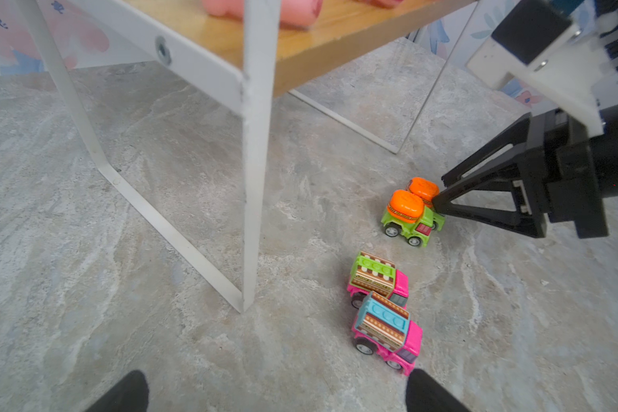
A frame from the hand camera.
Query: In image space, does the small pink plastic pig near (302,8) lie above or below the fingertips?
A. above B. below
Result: A.
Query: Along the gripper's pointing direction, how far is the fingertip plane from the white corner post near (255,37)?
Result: 19 mm
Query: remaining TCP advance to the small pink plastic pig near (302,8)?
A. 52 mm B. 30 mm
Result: A.
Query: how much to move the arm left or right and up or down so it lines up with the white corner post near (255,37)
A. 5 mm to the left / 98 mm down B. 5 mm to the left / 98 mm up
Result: B.
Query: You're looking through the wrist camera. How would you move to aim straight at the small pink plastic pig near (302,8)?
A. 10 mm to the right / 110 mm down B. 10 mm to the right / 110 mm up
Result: B.
